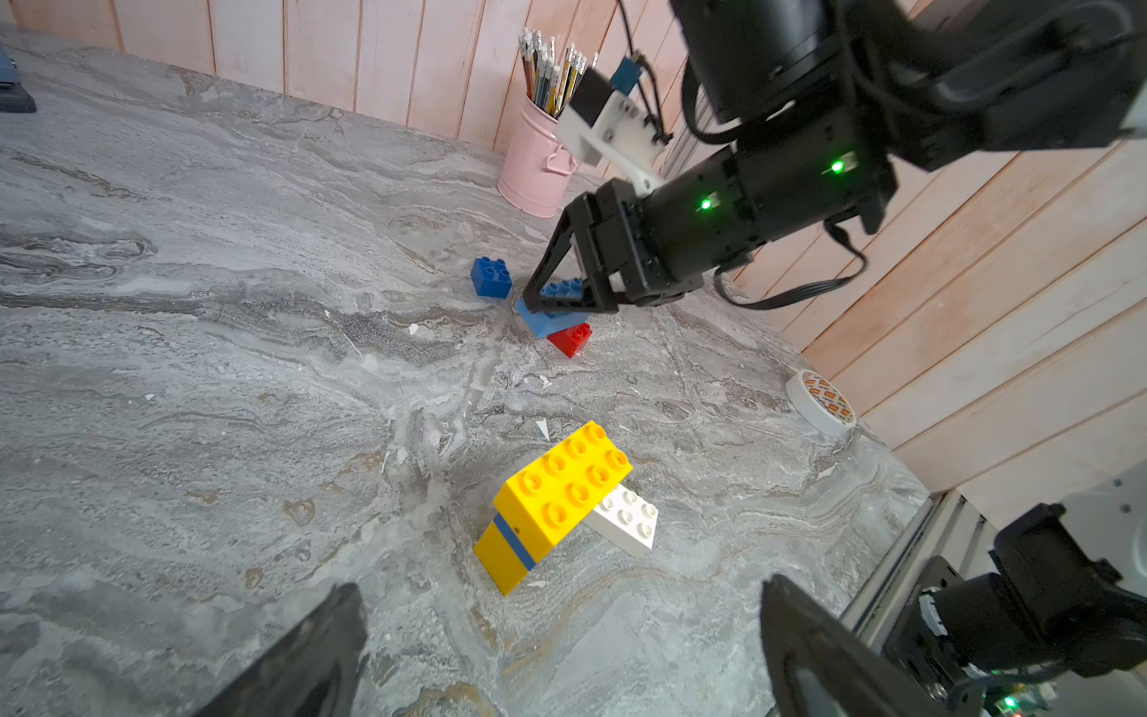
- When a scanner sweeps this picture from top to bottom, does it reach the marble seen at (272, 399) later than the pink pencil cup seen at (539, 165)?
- Yes.
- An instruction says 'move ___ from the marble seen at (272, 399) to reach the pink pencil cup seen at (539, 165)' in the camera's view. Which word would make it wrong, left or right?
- Left.
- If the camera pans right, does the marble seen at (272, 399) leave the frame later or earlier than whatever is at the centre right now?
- Earlier.
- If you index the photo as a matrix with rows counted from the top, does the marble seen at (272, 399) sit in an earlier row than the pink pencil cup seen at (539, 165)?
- No.
